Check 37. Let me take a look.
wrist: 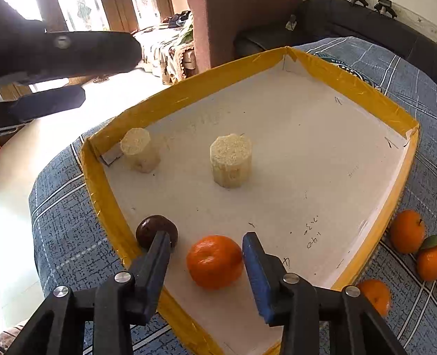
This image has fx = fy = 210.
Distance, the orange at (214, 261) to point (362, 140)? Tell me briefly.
The distance is about 212 mm.
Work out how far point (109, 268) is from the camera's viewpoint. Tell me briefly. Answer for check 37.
The camera is 136 mm from point (109, 268).
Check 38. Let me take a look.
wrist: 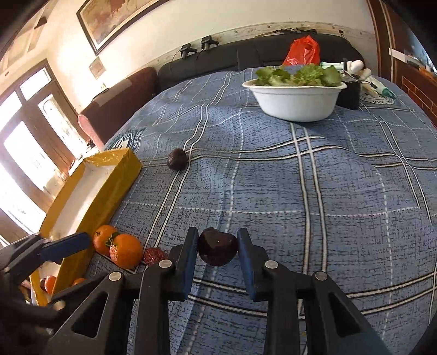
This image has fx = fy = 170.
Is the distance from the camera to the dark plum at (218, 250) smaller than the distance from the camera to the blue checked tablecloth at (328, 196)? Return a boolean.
true
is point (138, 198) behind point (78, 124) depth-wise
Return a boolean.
false
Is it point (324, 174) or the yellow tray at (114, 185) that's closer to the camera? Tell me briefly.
It's point (324, 174).
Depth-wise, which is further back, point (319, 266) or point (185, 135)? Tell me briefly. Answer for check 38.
Point (185, 135) sits farther back.
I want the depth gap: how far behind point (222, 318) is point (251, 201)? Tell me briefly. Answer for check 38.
My estimate is 54 mm.
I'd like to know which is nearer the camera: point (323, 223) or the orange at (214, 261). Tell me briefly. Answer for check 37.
The nearer one is the orange at (214, 261).
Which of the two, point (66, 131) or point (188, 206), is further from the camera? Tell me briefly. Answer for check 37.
Point (66, 131) is further away.
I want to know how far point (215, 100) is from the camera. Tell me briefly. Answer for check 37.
The depth is 245 mm.
